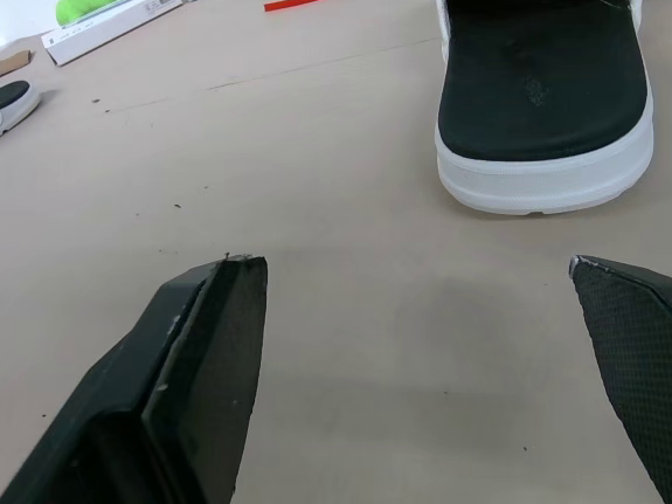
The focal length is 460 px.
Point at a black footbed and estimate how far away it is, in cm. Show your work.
Location: (546, 80)
Endpoints: (446, 72), (639, 48)
Size in pixels = sqrt((639 - 446)**2 + (72 - 48)**2) = 194 px
Physical size ~ 7.3 cm
Distance = focal length * physical size / size in pixels = 460 * 7.3 / 194 = 17.3 cm
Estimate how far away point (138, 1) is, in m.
0.544
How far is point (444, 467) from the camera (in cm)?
11.2
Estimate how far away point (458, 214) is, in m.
0.171
